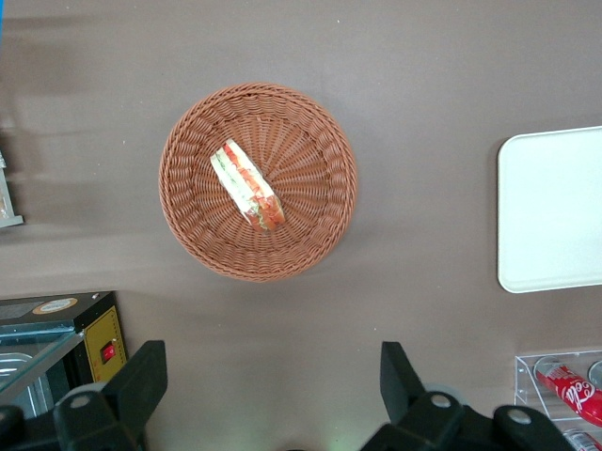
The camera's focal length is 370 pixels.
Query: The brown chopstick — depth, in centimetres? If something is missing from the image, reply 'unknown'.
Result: unknown
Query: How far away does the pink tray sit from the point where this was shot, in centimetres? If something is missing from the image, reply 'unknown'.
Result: unknown
Query: So how far away from us is point (468, 14) in this picture, in centimetres?
Result: Around 54.4cm.
Query: Between point (586, 138) and point (579, 401), what's the distance, in centimetres?
Result: Around 41.2cm.
Query: Estimate the true distance between point (412, 199) and the cream tray at (555, 212). Answer in centimetres. If something is missing from the image, reply 'unknown'.
Result: Around 24.0cm.
Query: Give me the depth of the round brown wicker basket. Answer in centimetres. If something is missing from the image, reply 'unknown'.
Result: Around 59.0cm.
